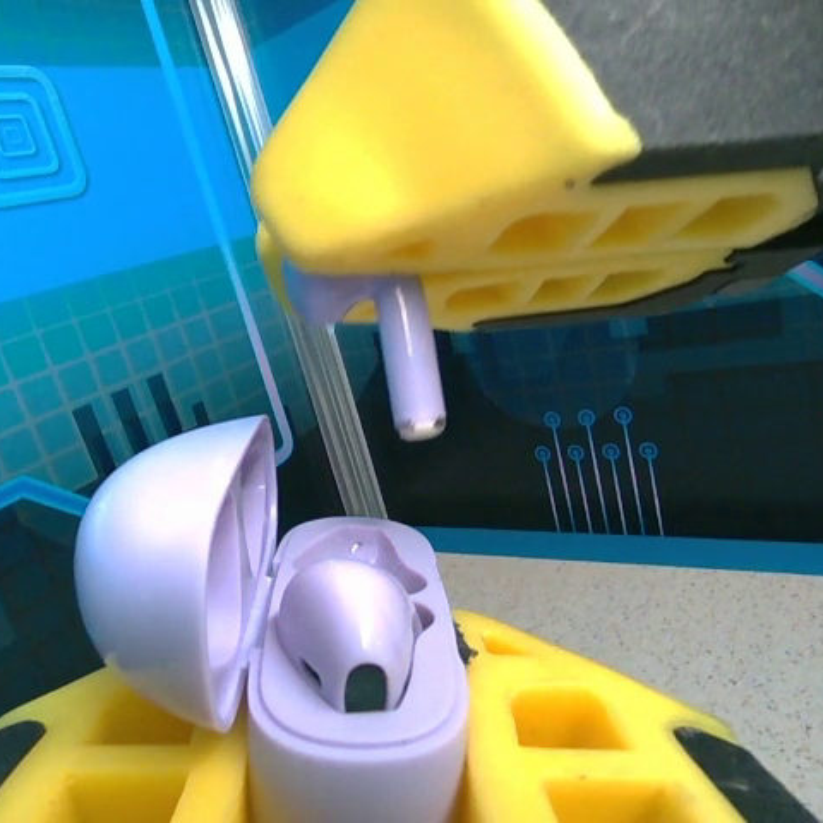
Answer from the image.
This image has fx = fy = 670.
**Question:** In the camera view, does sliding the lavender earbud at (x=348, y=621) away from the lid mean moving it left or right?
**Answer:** right

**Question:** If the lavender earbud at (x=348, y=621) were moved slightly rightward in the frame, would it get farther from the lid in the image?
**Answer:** yes

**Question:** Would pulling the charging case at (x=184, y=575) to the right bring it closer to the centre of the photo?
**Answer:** yes

